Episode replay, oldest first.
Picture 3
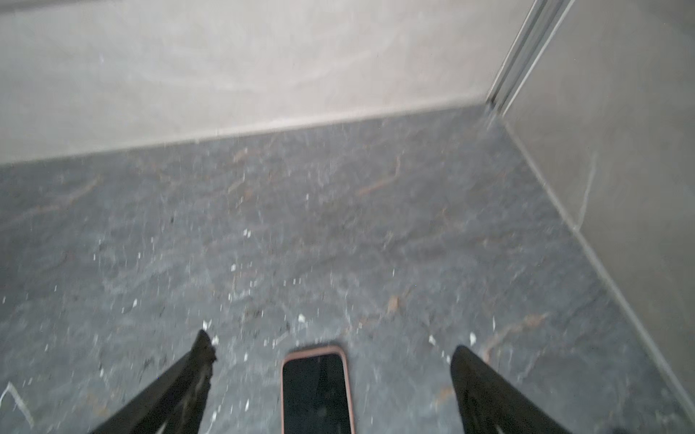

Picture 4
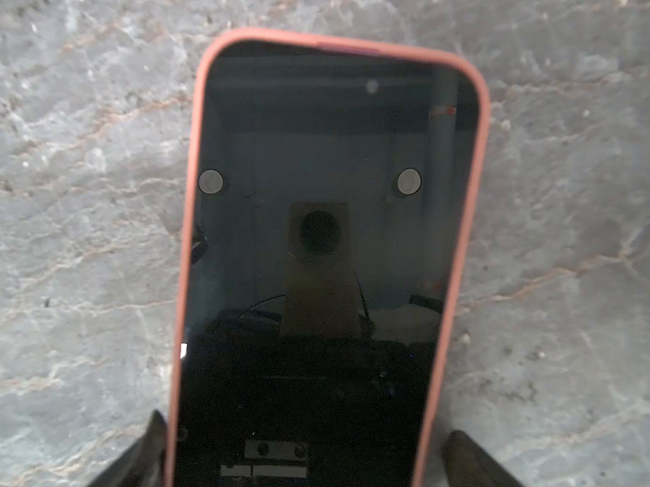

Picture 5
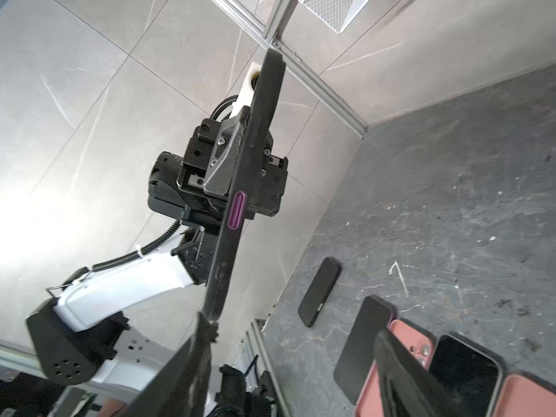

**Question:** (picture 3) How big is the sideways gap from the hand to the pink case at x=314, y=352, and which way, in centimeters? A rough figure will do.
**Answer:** Roughly 2 cm left for the pink case at x=314, y=352.

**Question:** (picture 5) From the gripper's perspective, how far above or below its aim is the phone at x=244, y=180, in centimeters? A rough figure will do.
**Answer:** That's 4 cm up, gripper frame.

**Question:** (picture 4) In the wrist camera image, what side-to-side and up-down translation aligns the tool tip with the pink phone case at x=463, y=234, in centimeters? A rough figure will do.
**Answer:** Roughly 5 cm right and 6 cm up.

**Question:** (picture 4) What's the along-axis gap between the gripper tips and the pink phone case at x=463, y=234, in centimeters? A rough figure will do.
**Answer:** Approx. 2 cm.

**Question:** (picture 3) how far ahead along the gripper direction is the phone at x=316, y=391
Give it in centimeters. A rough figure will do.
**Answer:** Around 10 cm to go.

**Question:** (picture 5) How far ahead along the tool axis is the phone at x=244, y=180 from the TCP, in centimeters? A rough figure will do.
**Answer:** Roughly 6 cm.

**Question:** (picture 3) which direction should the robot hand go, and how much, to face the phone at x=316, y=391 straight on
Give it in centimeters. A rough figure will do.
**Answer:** About 2 cm left and 19 cm down.

